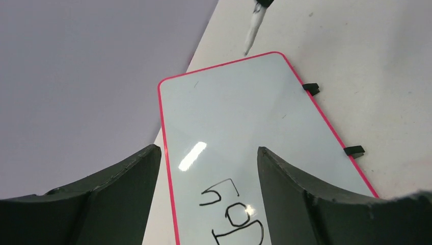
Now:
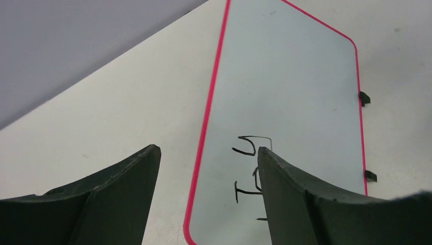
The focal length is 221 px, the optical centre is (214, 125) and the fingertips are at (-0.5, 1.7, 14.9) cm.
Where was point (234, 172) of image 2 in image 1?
[208, 222]
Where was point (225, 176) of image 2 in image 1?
[202, 228]
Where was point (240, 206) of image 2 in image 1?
out of view
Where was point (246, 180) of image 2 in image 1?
[221, 223]
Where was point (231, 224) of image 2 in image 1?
out of view
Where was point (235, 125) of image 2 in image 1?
[195, 185]
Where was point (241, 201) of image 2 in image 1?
[223, 244]
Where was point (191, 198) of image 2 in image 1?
out of view
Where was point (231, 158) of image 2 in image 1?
[201, 212]
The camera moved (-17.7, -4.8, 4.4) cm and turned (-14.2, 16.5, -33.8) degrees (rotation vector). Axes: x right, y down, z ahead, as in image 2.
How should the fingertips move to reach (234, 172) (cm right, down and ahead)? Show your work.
In image 1: (208, 222)
Lens distortion: small
Corrected for the turn = (208, 222) rotated by (14.2, -16.5, 33.8) degrees = (109, 132)
Parallax in x = 109 - 234 = -125 px
Pixels from centre = 109 - 214 = -105 px
Depth = (focal length * move right - pixels from centre * move ahead) / parallax = (221 * (-17.7) - (-105) * 4.4) / (-125) = (-3911.7 - (-462)) / (-125) = -3449.7 / (-125) = 27.6 cm
Right of the camera = (x - centre x) * depth / focal length = (234 - 214) * 27.6 / 221 = 2.5 cm
Down from the camera = (y - centre y) * depth / focal length = (172 - 125) * 27.6 / 221 = 5.9 cm
From the fingertips = (right, down, depth) - fingertips = (2.5, 5.9, 27.6) - (-0.5, 1.7, 14.9) = (3.0, 4.2, 12.7) cm
Between the fingers? no
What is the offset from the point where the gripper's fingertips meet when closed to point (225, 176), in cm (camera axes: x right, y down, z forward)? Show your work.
In image 1: (202, 228)
Lens distortion: small
Corrected for the turn = (202, 228) rotated by (14.2, -16.5, 33.8) degrees = (100, 133)
Parallax in x = 100 - 225 = -125 px
Pixels from centre = 100 - 214 = -114 px
Depth = (focal length * move right - pixels from centre * move ahead) / parallax = (221 * (-17.7) - (-114) * 4.4) / (-125) = (-3911.7 - (-501.6)) / (-125) = -3410.1 / (-125) = 27.3 cm
Right of the camera = (x - centre x) * depth / focal length = (225 - 214) * 27.3 / 221 = 1.4 cm
Down from the camera = (y - centre y) * depth / focal length = (176 - 125) * 27.3 / 221 = 6.3 cm
From the fingertips = (right, down, depth) - fingertips = (1.4, 6.3, 27.3) - (-0.5, 1.7, 14.9) = (1.9, 4.6, 12.4) cm
Between the fingers? no
